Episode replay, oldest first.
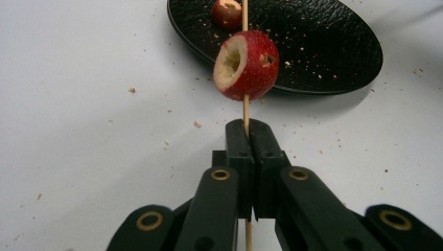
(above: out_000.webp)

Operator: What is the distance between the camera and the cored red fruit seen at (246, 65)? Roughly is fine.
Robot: Somewhere near 83 mm.
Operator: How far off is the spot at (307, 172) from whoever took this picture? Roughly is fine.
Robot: Maybe 71 mm.
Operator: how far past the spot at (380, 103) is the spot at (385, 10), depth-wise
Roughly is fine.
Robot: Approximately 131 mm.
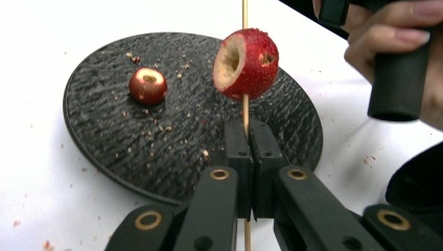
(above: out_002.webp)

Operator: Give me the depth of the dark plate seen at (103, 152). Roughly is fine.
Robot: That's 134 mm.
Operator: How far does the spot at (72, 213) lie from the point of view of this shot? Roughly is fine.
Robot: 126 mm from the camera.
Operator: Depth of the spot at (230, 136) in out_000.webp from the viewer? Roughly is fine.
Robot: 91 mm.
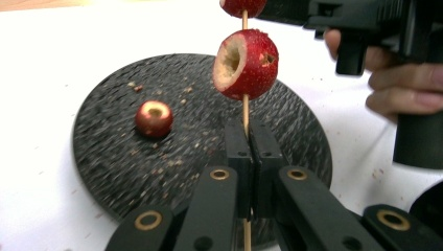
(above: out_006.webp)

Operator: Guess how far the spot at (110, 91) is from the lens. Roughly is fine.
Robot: I'd estimate 196 mm.
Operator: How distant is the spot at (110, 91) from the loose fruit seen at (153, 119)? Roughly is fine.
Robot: roughly 55 mm
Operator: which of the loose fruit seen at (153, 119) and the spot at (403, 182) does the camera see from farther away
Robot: The farther one is the spot at (403, 182).
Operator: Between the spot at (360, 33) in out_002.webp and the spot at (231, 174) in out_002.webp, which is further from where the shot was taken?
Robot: The spot at (360, 33) in out_002.webp is the more distant one.
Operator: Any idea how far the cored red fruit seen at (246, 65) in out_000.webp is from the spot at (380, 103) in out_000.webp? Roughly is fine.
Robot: Best guess: 179 mm.
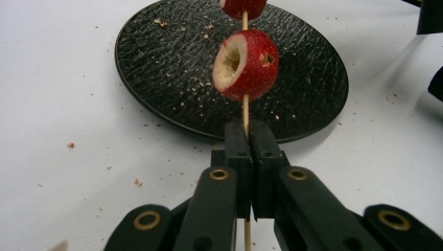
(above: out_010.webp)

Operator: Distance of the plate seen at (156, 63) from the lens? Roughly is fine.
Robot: It's about 193 mm away.
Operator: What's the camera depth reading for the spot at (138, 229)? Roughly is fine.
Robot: It's roughly 54 mm from the lens.
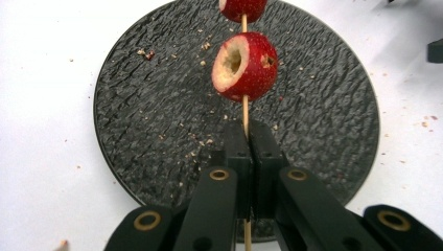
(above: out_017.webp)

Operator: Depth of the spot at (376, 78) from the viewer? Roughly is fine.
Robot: That's 212 mm.
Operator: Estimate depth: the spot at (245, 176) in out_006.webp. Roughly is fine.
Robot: Around 78 mm.
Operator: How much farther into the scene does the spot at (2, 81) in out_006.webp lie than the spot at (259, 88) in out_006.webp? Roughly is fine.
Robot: Something like 114 mm.
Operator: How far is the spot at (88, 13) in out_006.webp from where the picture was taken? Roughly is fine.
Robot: The depth is 324 mm.
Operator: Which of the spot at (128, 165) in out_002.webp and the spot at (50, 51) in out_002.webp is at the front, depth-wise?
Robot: The spot at (128, 165) in out_002.webp, it seems.
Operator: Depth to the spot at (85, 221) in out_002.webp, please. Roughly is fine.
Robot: Estimated at 125 mm.
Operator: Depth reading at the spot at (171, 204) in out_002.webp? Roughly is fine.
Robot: Close to 120 mm.
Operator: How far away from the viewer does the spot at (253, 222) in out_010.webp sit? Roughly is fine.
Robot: 136 mm.
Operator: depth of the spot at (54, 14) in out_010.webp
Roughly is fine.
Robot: Somewhere near 237 mm.
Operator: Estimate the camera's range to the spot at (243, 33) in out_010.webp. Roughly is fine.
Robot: It's about 88 mm away.
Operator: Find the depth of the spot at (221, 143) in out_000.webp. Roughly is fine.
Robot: Depth: 150 mm.
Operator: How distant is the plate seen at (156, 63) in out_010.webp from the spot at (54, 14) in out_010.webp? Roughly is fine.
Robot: Just about 144 mm.
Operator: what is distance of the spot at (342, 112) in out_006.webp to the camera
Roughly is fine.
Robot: Depth: 281 mm.
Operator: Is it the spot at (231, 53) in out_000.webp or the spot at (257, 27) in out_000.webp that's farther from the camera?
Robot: the spot at (257, 27) in out_000.webp
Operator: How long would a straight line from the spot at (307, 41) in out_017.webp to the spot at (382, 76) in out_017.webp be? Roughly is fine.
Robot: Close to 82 mm.
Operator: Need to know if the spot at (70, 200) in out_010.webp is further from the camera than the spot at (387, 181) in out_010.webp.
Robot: no
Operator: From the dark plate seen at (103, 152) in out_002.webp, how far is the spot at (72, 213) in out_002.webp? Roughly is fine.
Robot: approx 37 mm
